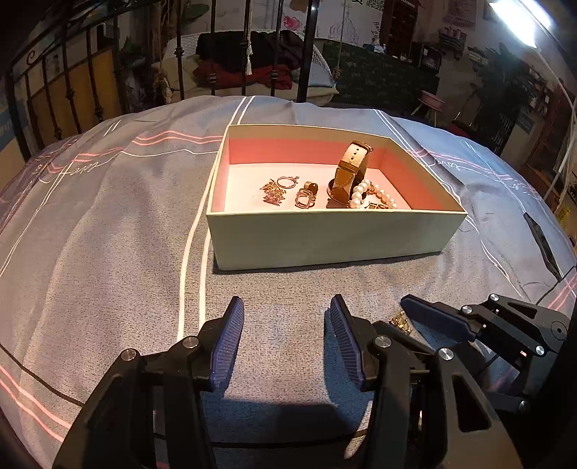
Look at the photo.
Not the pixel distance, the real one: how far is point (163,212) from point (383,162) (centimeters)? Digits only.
26.1
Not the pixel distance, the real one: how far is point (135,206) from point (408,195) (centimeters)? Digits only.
28.1
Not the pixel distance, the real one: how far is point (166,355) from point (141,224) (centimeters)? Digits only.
13.4
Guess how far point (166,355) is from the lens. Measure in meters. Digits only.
0.063
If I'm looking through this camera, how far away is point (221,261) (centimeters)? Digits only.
13.4
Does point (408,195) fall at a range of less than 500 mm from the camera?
yes
